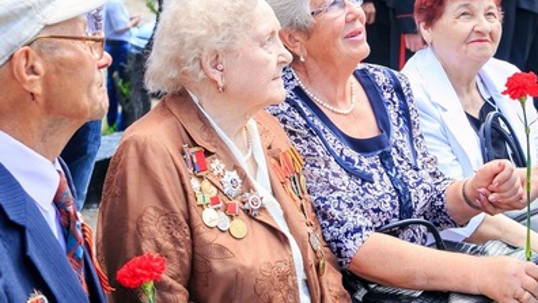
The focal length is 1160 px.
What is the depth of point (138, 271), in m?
2.125
